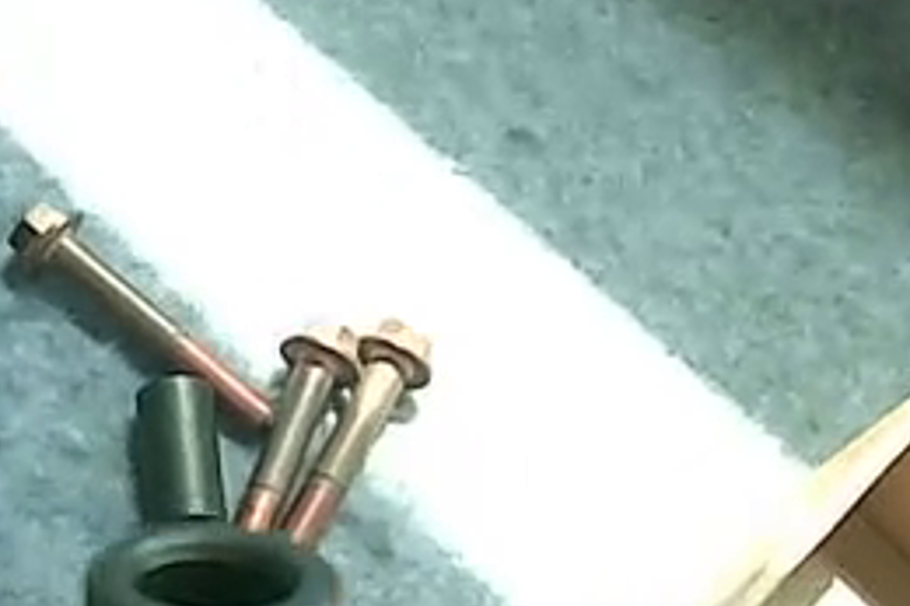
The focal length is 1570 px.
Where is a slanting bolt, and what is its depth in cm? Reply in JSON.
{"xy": [397, 359], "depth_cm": 37.5}
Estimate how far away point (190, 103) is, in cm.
40.9
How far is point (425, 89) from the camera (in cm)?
43.0
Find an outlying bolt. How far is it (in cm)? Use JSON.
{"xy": [47, 239], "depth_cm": 36.4}
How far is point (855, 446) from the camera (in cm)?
37.4
